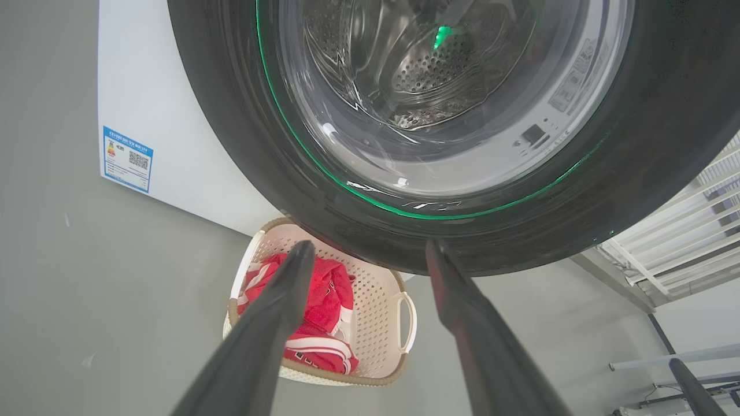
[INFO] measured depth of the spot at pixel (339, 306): 20.4 inches
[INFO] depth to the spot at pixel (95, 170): 19.2 inches
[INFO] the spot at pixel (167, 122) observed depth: 15.0 inches
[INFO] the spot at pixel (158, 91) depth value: 13.7 inches
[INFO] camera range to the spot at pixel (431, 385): 26.3 inches
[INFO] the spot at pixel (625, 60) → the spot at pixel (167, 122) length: 21.5 inches
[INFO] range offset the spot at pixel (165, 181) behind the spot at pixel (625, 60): 8.2 inches
